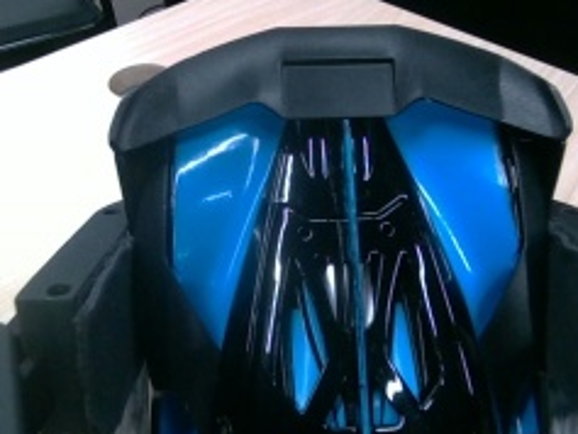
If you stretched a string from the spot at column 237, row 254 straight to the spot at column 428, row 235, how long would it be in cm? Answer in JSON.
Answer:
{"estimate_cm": 2.9}
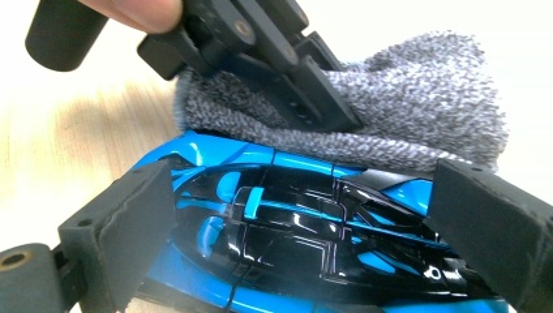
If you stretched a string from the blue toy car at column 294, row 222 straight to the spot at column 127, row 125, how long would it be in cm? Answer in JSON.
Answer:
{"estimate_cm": 11.6}
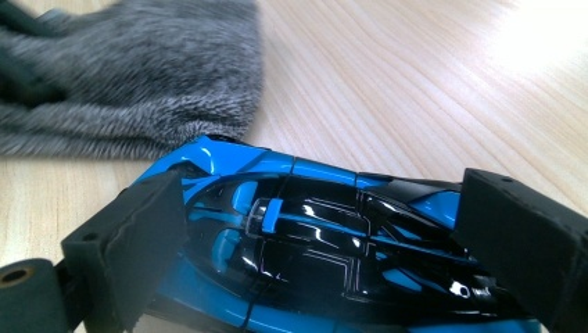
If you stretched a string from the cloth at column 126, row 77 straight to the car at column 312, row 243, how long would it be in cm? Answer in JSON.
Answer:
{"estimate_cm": 11.7}
